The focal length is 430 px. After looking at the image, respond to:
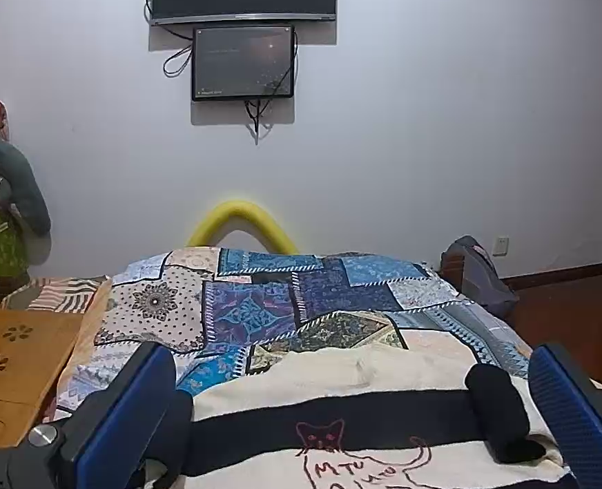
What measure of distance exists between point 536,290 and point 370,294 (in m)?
1.59

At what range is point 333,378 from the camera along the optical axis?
0.53 metres

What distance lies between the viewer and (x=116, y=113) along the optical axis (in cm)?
155.5

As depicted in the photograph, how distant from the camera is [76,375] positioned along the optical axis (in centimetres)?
60.5

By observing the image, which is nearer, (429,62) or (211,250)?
(211,250)

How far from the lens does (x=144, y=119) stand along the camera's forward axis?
1.58 metres

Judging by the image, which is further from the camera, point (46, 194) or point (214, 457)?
point (46, 194)

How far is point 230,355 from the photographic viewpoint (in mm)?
643

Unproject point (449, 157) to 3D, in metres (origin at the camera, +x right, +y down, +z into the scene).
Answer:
(0.667, -0.394, 1.800)

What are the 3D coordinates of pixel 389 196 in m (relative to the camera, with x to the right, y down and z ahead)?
(0.387, -0.210, 1.818)

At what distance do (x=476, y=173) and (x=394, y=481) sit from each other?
1.76 m

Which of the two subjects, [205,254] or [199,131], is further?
[199,131]

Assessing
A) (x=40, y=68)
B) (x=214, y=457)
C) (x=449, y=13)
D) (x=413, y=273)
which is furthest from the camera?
(x=449, y=13)

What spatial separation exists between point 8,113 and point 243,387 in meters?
1.70

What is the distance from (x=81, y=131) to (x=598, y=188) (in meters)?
2.67

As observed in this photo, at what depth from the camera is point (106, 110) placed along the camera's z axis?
60.81 inches

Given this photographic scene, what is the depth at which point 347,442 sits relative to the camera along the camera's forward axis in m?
0.42

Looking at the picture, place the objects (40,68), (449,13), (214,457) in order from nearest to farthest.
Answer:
(214,457), (40,68), (449,13)

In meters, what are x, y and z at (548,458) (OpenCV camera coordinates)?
(0.263, 0.242, 0.365)

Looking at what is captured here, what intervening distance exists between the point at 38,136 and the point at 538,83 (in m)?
2.34

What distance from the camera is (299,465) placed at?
385 mm

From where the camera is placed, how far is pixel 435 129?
1754mm

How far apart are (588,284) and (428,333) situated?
77.93 inches
